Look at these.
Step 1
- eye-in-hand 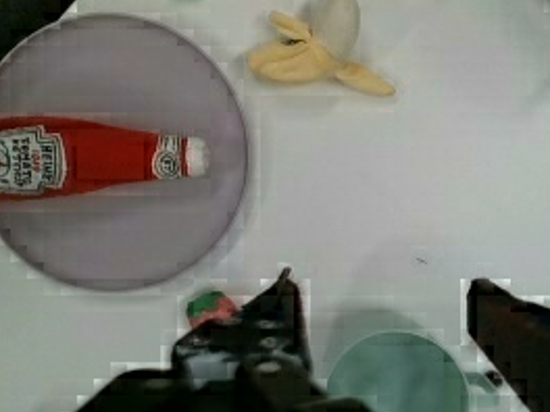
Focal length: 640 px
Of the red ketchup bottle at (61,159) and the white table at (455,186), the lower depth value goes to the red ketchup bottle.
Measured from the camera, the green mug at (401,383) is five hundred ninety-seven millimetres away.
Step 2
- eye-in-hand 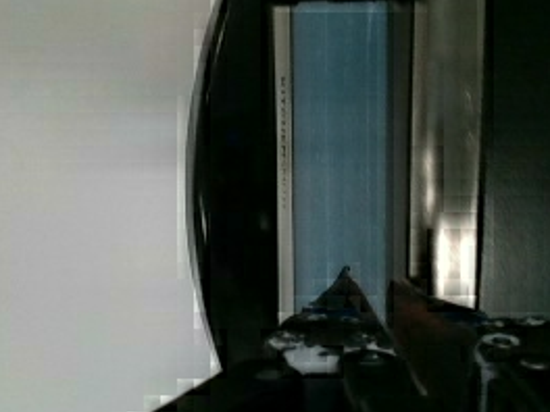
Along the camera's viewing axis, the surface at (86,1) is three hundred eighty-four millimetres out.
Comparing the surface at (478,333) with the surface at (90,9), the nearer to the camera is the surface at (478,333).
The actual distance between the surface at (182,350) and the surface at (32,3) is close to two hundred twenty-eight millimetres.
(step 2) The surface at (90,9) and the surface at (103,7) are eight millimetres apart.
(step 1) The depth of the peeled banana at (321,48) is five hundred seventy-six millimetres.
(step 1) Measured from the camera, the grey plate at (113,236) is five hundred eighty-six millimetres away.
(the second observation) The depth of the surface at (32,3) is three hundred eighty-eight millimetres.
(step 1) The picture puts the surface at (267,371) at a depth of one hundred eight millimetres.
